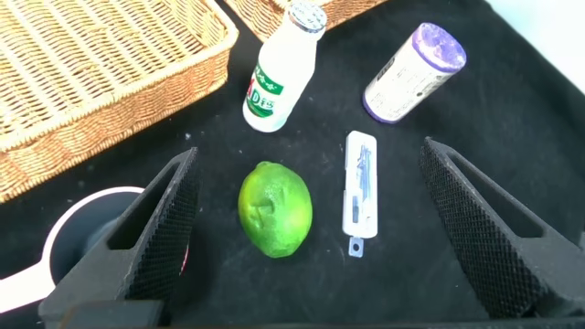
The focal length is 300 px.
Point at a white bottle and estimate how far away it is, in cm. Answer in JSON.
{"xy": [285, 67], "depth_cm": 24.6}
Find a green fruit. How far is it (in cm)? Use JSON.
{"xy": [275, 206], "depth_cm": 24.1}
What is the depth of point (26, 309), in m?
0.210
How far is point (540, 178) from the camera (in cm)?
45.0
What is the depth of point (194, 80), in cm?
29.3
